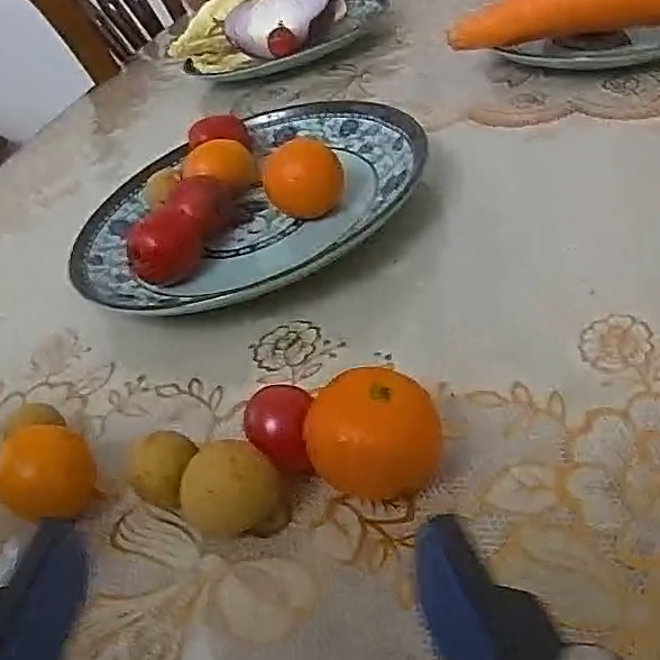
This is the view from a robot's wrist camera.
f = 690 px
Operator: Answer true or false: the orange near 374,419 is to the left of the yellow fruit near 230,489.
Robot: False
Operator: To check whether a tray fits between them, you run a ruler from the orange near 374,419 toward the yellow fruit near 230,489. Which way in the picture does it point, right or left?
Robot: Left
